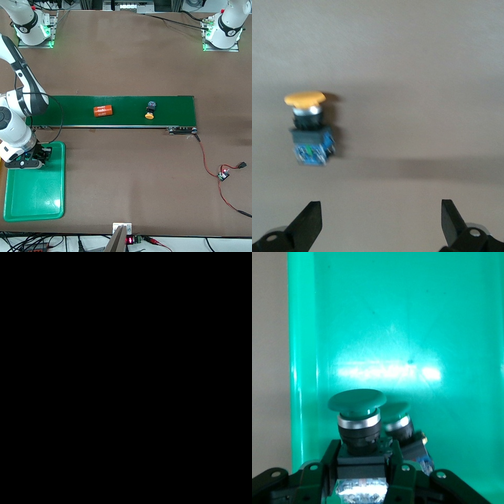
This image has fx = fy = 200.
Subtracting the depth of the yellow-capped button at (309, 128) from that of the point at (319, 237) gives 81 millimeters.
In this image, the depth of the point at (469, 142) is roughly 212 millimeters.
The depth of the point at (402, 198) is 252 millimeters.
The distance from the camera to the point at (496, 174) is 215 millimeters.
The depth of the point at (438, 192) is 238 millimeters.
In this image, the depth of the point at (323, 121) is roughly 246 millimeters.
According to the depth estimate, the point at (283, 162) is 278 millimeters from the camera.
